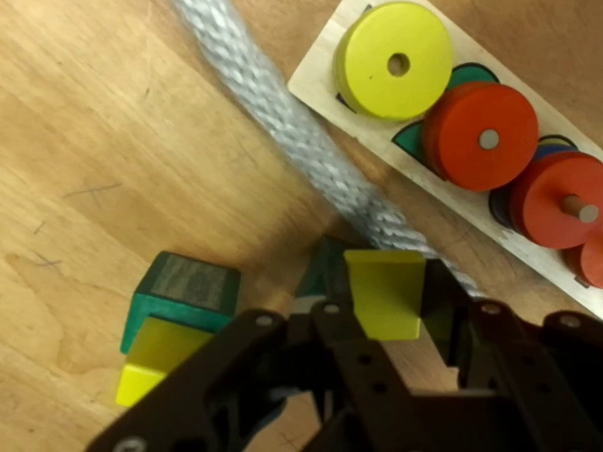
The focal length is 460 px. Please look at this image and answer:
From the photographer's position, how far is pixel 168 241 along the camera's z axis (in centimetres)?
19.8

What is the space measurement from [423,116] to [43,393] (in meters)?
0.213

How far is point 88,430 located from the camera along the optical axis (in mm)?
228

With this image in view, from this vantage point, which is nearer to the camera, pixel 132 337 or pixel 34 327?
pixel 132 337

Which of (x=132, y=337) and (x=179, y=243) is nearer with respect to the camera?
(x=132, y=337)

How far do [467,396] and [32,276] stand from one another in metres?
0.185

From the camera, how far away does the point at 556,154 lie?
164 mm

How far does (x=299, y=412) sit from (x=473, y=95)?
0.168m

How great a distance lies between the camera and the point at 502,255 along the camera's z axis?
20.7 centimetres

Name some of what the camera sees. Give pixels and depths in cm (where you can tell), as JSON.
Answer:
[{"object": "wooden peg board", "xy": [313, 81], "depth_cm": 16.9}, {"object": "yellow block", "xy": [387, 297], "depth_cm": 16.3}, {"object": "white rope", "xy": [282, 126]}]

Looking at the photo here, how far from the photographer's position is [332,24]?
0.537ft

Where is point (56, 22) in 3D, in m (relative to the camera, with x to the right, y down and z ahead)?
(-0.089, -0.074, 0.168)

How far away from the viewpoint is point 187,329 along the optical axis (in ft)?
0.533

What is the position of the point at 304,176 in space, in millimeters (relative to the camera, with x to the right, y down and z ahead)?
(1, -20, 191)

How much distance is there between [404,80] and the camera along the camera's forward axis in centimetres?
15.0

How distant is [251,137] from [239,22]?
0.043 m

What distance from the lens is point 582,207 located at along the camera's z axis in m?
0.156
